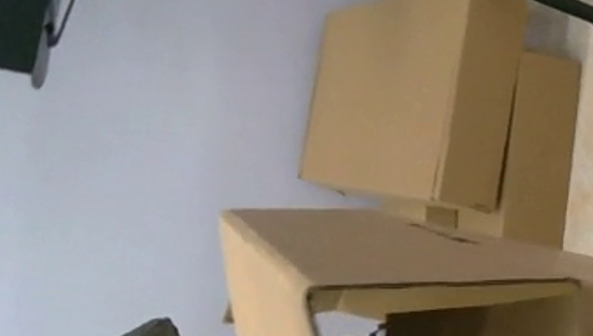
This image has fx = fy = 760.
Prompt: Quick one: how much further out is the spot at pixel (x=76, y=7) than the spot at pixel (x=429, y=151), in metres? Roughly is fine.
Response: roughly 0.18 metres

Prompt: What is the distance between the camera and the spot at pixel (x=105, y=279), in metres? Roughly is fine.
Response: roughly 0.80 metres

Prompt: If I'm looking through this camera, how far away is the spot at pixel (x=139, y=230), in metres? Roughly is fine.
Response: roughly 0.81 metres

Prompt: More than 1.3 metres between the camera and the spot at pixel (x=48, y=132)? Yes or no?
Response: no

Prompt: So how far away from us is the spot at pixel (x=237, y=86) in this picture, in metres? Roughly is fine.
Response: roughly 0.83 metres

